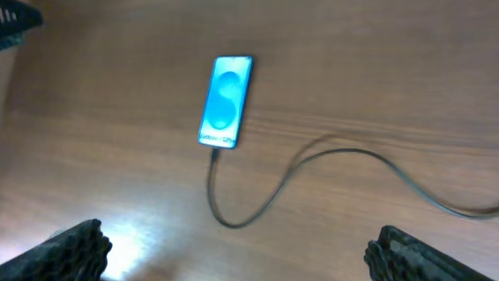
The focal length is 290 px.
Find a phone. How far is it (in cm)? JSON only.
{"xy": [221, 119], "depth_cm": 48.4}
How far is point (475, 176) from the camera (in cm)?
32.9
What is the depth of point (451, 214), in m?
0.33
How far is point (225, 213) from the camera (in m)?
0.46
